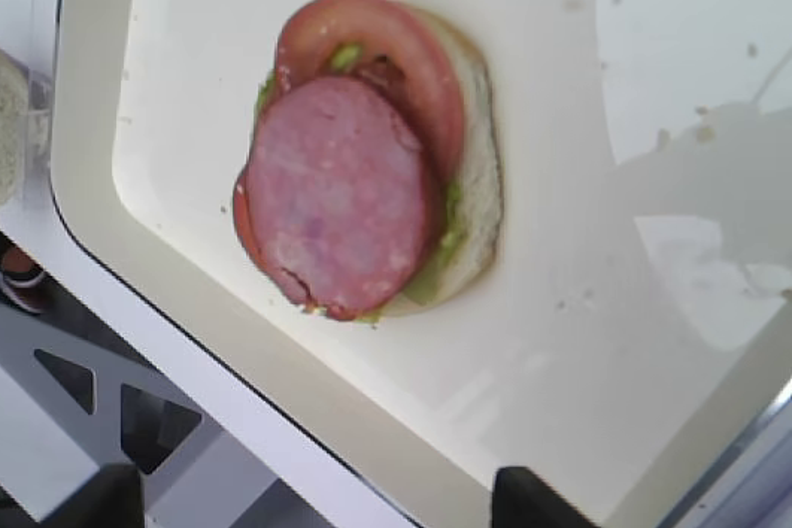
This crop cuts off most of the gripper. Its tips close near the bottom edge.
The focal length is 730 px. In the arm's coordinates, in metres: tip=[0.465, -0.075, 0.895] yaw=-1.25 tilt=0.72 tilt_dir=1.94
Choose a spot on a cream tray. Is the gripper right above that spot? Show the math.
Cream tray: pixel (554, 345)
Spot straight below the gripper: (592, 317)
Offset right in the picture ≈ -0.010 m
Offset up in the picture ≈ -0.011 m
Picture right, in the arm's axes = (cos(yaw), sin(yaw)) = (cos(-1.25), sin(-1.25)) = (0.315, -0.949)
Picture up, in the arm's axes = (-sin(yaw), cos(yaw)) = (0.949, 0.315)
Move = offset right * picture right + offset up * picture up = -0.010 * (0.315, -0.949) + (-0.011) * (0.949, 0.315) = (-0.014, 0.006) m
New position = tip + move = (0.465, -0.075) + (-0.014, 0.006) = (0.451, -0.069) m
Distance to move = sqrt((-0.014)^2 + 0.006^2) = 0.015 m
Lined up (within 0.02 m)? 0.015 < 0.02, so yes
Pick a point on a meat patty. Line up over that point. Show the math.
Meat patty: pixel (340, 190)
Spot straight below the gripper: (592, 317)
Offset right in the picture ≈ -0.057 m
Offset up in the picture ≈ 0.033 m
Picture right, in the arm's axes = (cos(yaw), sin(yaw)) = (cos(-1.25), sin(-1.25)) = (0.315, -0.949)
Picture up, in the arm's axes = (-sin(yaw), cos(yaw)) = (0.949, 0.315)
Move = offset right * picture right + offset up * picture up = -0.057 * (0.315, -0.949) + 0.033 * (0.949, 0.315) = (0.013, 0.064) m
New position = tip + move = (0.465, -0.075) + (0.013, 0.064) = (0.478, -0.011) m
Distance to move = sqrt(0.013^2 + 0.064^2) = 0.065 m
Lined up already (within 0.02 m)? 0.065 >= 0.02, so no
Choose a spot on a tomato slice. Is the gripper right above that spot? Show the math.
Tomato slice: pixel (358, 30)
Spot straight below the gripper: (592, 317)
Offset right in the picture ≈ -0.061 m
Offset up in the picture ≈ 0.072 m
Picture right, in the arm's axes = (cos(yaw), sin(yaw)) = (cos(-1.25), sin(-1.25)) = (0.315, -0.949)
Picture up, in the arm's axes = (-sin(yaw), cos(yaw)) = (0.949, 0.315)
Move = offset right * picture right + offset up * picture up = -0.061 * (0.315, -0.949) + 0.072 * (0.949, 0.315) = (0.049, 0.081) m
New position = tip + move = (0.465, -0.075) + (0.049, 0.081) = (0.514, 0.006) m
Distance to move = sqrt(0.049^2 + 0.081^2) = 0.095 m
Lined up (within 0.02 m)? 0.095 >= 0.02, so no
